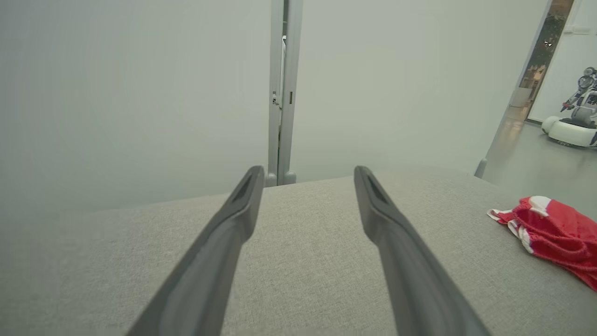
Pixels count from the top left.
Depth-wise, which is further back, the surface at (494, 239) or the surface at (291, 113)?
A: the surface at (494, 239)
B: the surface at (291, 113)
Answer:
B: the surface at (291, 113)
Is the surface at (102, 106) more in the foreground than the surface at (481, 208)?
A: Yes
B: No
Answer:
B: No
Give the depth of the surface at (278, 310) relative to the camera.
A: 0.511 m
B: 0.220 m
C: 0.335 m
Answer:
B: 0.220 m
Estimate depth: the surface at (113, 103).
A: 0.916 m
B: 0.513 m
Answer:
B: 0.513 m
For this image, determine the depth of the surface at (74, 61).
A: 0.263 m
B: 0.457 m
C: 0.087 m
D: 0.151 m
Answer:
B: 0.457 m
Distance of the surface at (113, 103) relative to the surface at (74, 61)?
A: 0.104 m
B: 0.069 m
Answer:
A: 0.104 m
